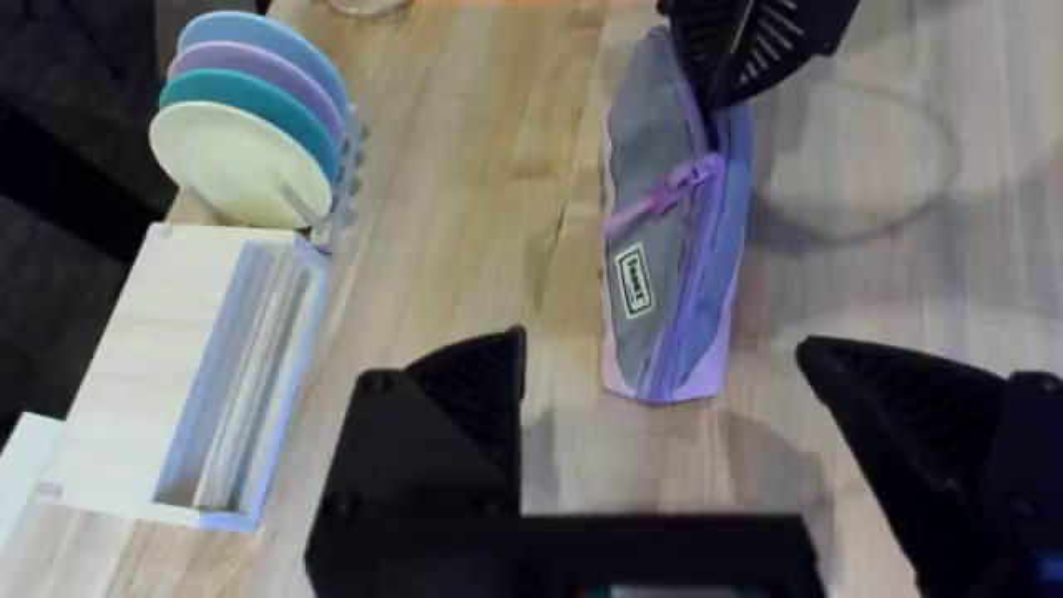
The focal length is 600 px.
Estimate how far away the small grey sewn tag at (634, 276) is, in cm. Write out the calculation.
Actual size ≈ 4.0 cm
Opposite edges: (628, 247), (642, 314)
Apparent size = √((642 − 628)² + (314 − 247)²) = 68 px
Depth = focal length × actual size / apparent size = 600 × 4.0 / 68 = 35.3 cm
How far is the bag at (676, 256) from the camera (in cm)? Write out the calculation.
Actual size ≈ 19.4 cm
Opposite edges: (675, 401), (678, 59)
Apparent size = √((678 − 675)² + (401 − 59)²) = 342 px
Depth = focal length × actual size / apparent size = 600 × 19.4 / 342 = 34.0 cm
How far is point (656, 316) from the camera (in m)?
0.321
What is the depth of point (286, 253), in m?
0.398
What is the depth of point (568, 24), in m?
0.495
